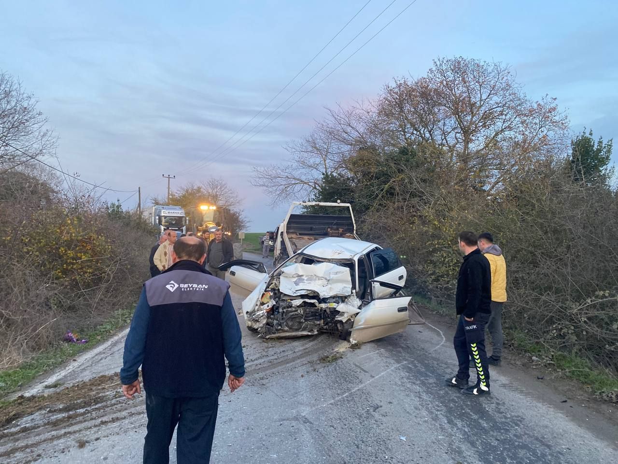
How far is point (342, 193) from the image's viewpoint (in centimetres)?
1844

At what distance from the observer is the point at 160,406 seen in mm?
2578

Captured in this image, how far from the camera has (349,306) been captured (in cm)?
663

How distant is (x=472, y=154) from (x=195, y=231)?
13.0 metres

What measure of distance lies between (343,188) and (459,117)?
529cm

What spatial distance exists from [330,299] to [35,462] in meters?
4.20

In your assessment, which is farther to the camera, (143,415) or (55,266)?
(55,266)

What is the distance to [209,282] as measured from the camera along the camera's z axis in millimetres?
2615

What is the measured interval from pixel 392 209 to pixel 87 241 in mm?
8609

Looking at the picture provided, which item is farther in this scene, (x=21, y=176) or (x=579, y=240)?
(x=21, y=176)

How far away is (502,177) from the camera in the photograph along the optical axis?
1220cm

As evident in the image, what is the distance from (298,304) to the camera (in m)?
6.66

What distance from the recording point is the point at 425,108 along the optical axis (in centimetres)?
1761

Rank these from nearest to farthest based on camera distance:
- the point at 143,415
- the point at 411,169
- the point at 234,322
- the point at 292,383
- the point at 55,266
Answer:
the point at 234,322
the point at 143,415
the point at 292,383
the point at 55,266
the point at 411,169

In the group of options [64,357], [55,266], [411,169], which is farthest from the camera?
[411,169]

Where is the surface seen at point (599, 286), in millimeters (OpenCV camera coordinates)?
(3817, 714, 5852)

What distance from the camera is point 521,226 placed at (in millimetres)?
7609

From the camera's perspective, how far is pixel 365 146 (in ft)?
59.4

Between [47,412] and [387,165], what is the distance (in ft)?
44.1

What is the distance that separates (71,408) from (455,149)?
15.1 metres

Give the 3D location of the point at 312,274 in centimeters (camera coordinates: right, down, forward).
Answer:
(6, 67, 702)

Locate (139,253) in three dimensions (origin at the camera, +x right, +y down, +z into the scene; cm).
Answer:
(-439, 54, 1155)

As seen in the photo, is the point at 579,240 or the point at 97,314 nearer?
the point at 579,240
